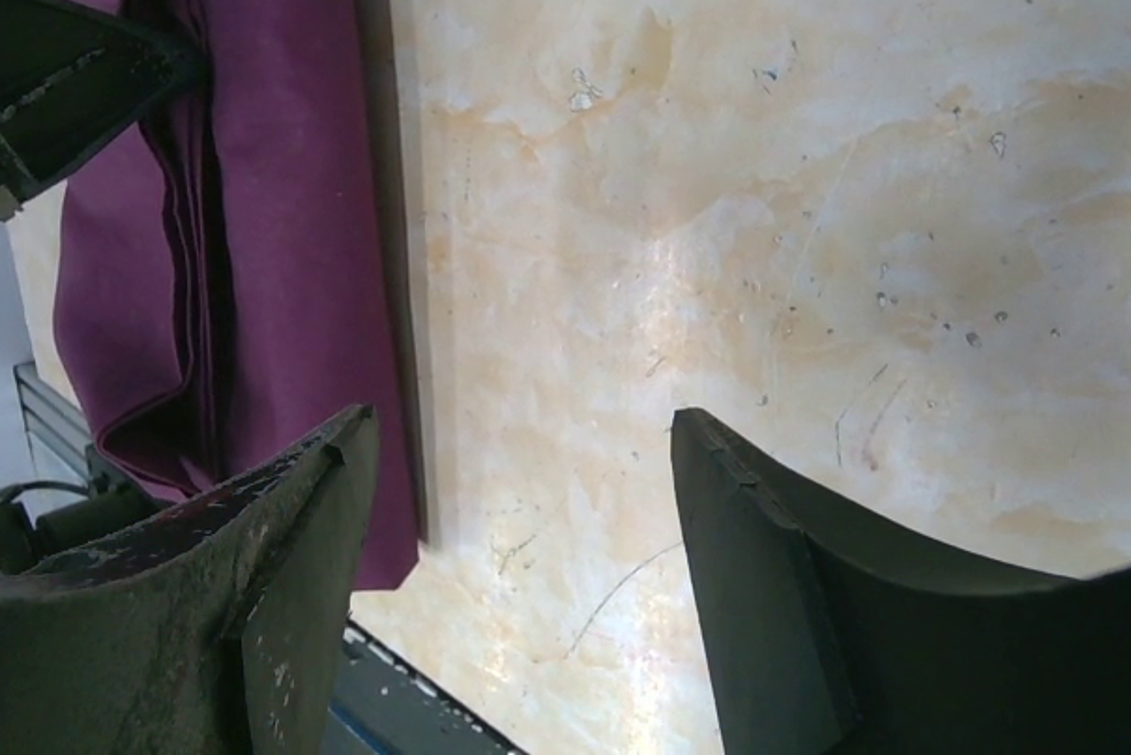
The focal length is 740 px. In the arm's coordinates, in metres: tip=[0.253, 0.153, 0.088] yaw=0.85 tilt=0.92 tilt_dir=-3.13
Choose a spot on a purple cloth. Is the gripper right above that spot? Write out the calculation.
Purple cloth: at (221, 319)
Spot straight below the gripper: (710, 337)
Error right in the image ~ -0.175 m
Error up in the image ~ -0.015 m (measured in the arm's xy plane; from this camera angle, the point appears above the landing spot)
Image right, in the arm's axes = (cos(yaw), sin(yaw)) = (cos(0.85), sin(0.85)) = (0.660, 0.751)
Image up, in the arm's axes = (-sin(yaw), cos(yaw)) = (-0.751, 0.660)
Move = error right * image right + error up * image up = -0.175 * (0.660, 0.751) + (-0.015) * (-0.751, 0.660) = (-0.104, -0.141) m
New position = tip + move = (0.253, 0.153) + (-0.104, -0.141) = (0.149, 0.012) m
Length of the move = sqrt((-0.104)**2 + (-0.141)**2) = 0.175 m
Lined up (within 0.02 m)? 0.175 >= 0.02, so no
